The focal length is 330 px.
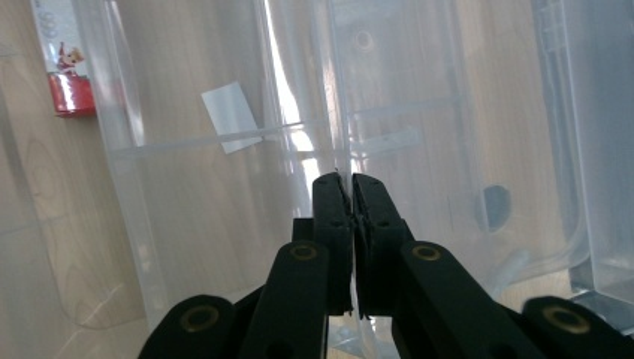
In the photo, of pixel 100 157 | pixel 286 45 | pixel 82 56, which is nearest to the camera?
pixel 82 56

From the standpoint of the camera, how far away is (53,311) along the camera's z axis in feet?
0.80

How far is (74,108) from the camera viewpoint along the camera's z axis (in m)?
0.22

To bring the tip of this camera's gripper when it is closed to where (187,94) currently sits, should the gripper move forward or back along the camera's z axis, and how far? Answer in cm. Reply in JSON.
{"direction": "forward", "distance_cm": 14.1}

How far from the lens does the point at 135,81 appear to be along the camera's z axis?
243mm

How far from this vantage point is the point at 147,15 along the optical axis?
246 mm

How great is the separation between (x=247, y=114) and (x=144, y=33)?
9.7 cm

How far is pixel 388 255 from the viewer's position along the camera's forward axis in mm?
83

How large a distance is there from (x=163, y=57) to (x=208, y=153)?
80 mm

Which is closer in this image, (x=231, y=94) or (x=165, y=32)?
(x=165, y=32)

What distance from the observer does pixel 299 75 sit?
0.30 meters

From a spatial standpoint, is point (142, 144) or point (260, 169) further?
point (260, 169)

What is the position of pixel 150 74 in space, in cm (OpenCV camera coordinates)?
(-12.6, -8.0, 24.5)

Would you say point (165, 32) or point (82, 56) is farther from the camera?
point (165, 32)

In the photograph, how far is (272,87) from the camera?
0.961 feet

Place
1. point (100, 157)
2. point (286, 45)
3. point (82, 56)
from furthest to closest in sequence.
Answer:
point (286, 45) → point (100, 157) → point (82, 56)

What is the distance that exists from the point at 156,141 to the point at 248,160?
0.244ft

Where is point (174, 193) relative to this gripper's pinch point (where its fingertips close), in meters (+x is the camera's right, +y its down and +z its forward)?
(-0.124, 0.005, 0.151)

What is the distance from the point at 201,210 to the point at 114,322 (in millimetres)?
109

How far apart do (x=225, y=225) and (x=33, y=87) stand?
0.561 feet

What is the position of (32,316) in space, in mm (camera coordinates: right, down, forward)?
(-211, 102, 240)

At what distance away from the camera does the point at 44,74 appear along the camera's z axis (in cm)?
23.5

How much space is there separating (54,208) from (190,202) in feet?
0.31

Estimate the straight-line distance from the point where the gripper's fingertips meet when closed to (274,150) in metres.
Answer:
0.19

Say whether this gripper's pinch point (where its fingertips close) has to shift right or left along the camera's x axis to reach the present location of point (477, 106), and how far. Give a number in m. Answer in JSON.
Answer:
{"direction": "right", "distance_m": 0.164}

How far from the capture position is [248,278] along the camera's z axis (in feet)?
0.94

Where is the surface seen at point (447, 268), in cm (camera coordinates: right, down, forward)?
(2.9, 2.0, 7.1)
